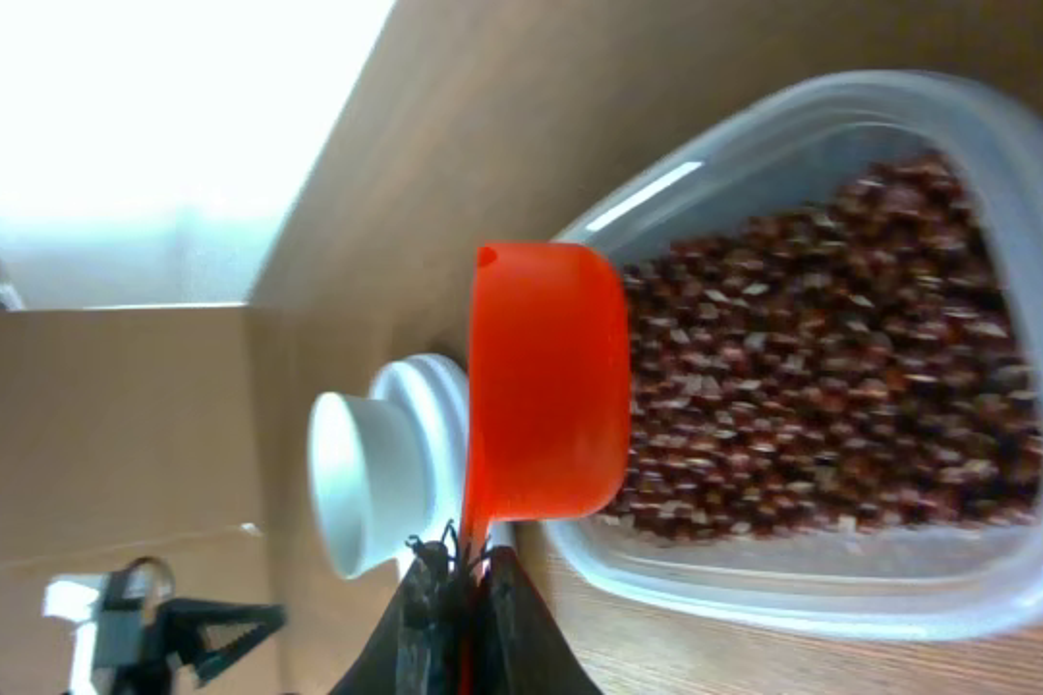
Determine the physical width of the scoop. Around 1.3 inches
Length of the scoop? Around 2.2 inches
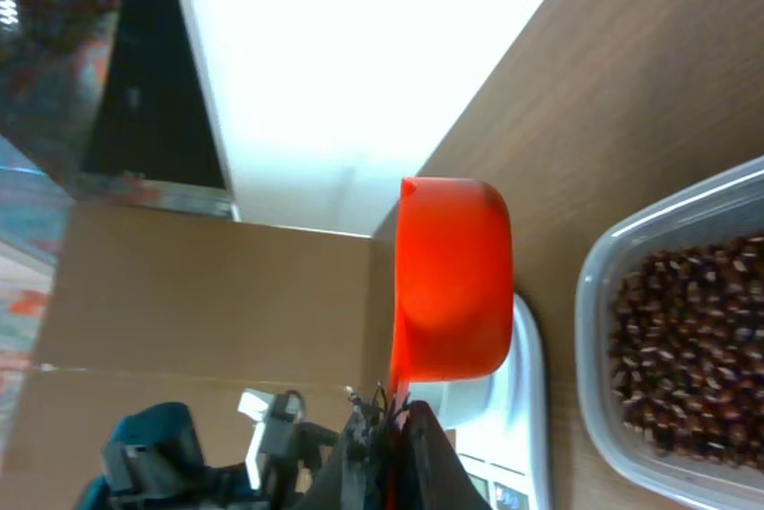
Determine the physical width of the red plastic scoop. Around 1.2 inches
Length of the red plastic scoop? Around 2.1 inches
